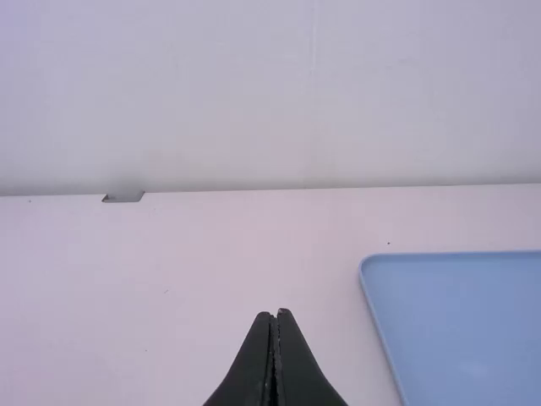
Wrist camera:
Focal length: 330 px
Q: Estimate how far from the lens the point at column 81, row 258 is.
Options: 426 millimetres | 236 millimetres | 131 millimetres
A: 426 millimetres
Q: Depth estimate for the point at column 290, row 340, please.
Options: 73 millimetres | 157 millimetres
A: 73 millimetres
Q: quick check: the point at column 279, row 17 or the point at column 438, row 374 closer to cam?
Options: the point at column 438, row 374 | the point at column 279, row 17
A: the point at column 438, row 374
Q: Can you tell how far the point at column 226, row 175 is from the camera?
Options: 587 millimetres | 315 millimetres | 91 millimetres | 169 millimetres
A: 587 millimetres
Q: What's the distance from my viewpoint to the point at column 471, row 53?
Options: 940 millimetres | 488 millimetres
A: 488 millimetres
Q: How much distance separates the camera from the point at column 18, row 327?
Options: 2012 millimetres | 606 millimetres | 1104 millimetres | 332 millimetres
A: 332 millimetres
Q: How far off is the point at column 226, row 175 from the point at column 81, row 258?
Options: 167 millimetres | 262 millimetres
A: 262 millimetres
